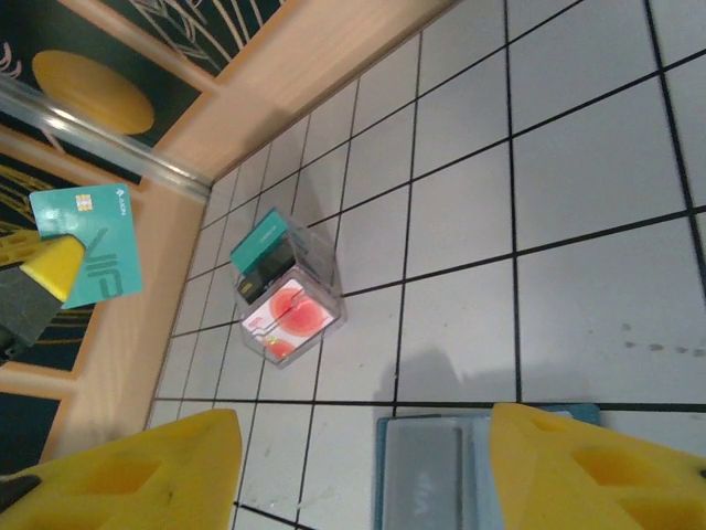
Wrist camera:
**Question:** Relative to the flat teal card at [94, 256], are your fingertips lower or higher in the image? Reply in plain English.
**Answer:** The fingertips are lower in the image.

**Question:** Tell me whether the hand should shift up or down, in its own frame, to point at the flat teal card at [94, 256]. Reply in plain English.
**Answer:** For pointing at the flat teal card at [94, 256], the required vertical shift in the end effector's frame is down.

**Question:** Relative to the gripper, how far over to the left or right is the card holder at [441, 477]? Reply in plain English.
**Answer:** Measured sideways from the fingers, the position of the card holder at [441, 477] is 0.053 m right.

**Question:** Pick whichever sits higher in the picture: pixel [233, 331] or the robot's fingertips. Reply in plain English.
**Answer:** Pixel [233, 331] is higher in the picture.

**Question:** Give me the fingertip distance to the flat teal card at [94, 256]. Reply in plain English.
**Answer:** The flat teal card at [94, 256] lies roughly 0.265 m from the fingertips.

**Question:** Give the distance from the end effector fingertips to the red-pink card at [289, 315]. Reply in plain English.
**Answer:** Right now, the red-pink card at [289, 315] is 0.327 m from the gripper tips.

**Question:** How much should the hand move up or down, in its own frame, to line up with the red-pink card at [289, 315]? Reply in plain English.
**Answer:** For the arm to point straight at the red-pink card at [289, 315], its up/down shift in the gripper frame is 0.151 m down.

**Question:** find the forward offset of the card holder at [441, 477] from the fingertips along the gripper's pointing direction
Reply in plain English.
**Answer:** The card holder at [441, 477] lies ahead of the gripper tips, along the gripper axis, by 0.115 m.

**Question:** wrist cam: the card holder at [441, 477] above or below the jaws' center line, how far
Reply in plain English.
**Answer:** In the gripper's frame, the card holder at [441, 477] sits relative to its pointing line, up or down, at 0.162 m down.

